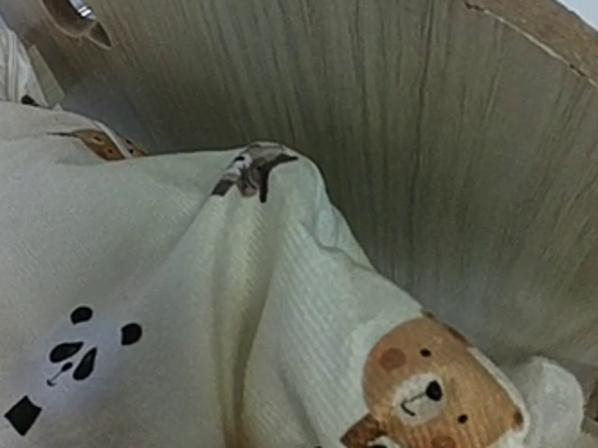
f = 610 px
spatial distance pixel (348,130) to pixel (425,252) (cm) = 6.2
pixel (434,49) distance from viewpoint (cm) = 12.1
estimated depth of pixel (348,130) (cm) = 17.4
